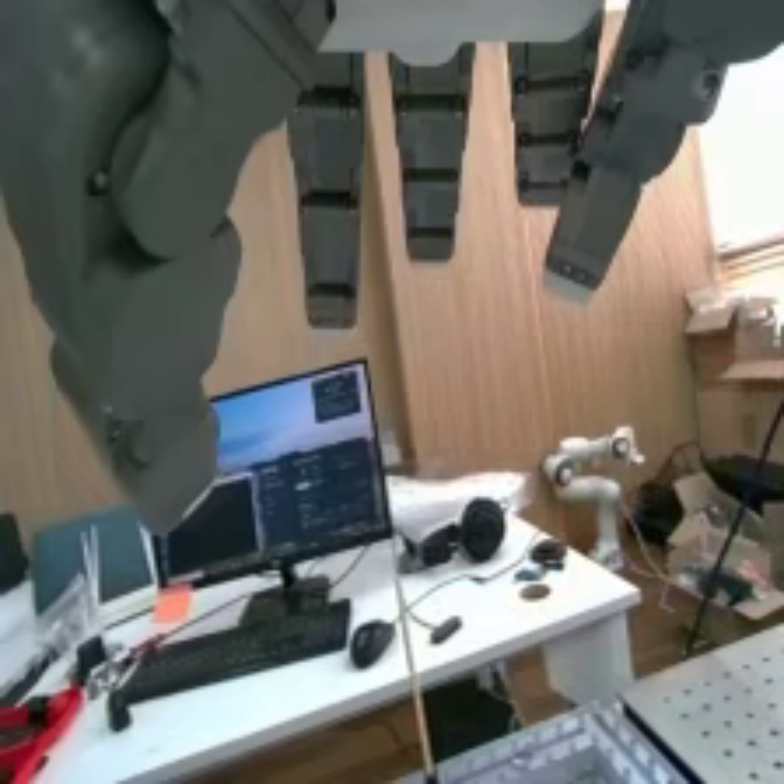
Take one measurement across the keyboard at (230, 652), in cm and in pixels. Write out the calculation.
Physical span ≈ 43.7 cm
Endpoints: (130, 679), (347, 623)
Apparent span = √((347 − 130)² + (679 − 623)²) = 224 px
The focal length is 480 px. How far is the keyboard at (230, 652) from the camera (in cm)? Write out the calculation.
Depth = focal length × physical span ÷ apparent span = 480 × 43.7 ÷ 224 = 93.6 cm
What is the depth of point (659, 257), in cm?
320.6
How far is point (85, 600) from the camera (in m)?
1.11
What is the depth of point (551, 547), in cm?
107.8
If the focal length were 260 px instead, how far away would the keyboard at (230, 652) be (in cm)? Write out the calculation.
Depth = focal length × physical span ÷ apparent span = 260 × 43.7 ÷ 224 = 50.7 cm
